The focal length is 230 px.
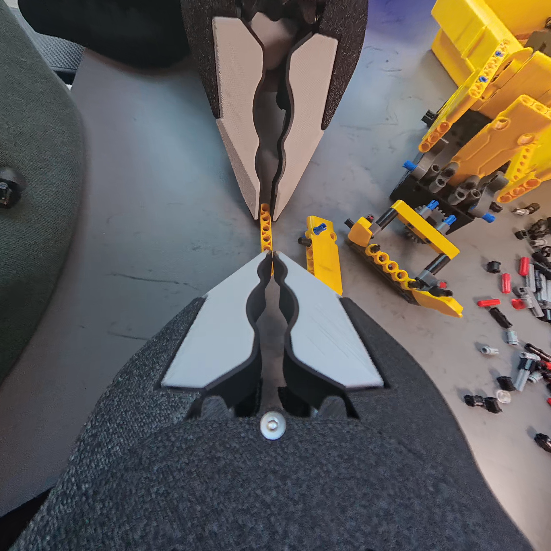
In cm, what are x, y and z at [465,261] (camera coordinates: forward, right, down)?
(18.6, 15.2, -1.1)

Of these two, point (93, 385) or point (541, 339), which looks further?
point (541, 339)

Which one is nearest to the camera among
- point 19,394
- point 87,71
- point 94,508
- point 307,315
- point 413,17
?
point 94,508

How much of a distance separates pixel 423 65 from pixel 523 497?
0.377 metres

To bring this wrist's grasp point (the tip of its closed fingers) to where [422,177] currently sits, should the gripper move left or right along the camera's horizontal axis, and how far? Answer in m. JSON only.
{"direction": "right", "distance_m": 0.110}

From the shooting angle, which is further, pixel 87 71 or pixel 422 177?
pixel 87 71

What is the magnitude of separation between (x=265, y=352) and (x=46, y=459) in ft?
0.411

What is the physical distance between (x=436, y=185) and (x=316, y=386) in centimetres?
16.9

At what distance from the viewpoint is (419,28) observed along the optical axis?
0.265 meters

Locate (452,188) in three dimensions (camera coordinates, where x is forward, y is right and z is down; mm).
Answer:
(171, 131, -64)

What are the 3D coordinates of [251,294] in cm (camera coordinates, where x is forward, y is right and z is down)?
(9.7, -1.0, 0.8)

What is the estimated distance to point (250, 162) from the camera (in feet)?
0.472

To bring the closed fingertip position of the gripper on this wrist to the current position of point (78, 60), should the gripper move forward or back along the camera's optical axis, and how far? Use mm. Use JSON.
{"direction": "forward", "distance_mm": 56}

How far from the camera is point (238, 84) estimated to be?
0.124 metres

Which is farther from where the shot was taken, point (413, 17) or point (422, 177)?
point (413, 17)

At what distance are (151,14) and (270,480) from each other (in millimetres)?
310

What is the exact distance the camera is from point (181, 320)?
8.4cm

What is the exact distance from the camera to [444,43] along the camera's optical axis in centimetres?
24.0

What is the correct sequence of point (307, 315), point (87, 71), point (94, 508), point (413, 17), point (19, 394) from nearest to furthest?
point (94, 508), point (307, 315), point (19, 394), point (87, 71), point (413, 17)

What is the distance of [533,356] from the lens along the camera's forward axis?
0.164 m

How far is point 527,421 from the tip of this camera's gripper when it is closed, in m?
0.203

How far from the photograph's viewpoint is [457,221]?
17.4cm

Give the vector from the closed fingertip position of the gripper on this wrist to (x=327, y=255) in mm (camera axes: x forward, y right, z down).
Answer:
(6, 36, 1)

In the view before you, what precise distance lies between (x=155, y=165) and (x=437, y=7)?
30.6 centimetres

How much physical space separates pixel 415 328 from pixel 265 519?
162mm

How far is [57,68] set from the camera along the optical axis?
20.5 centimetres

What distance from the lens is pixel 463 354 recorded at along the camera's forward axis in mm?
164
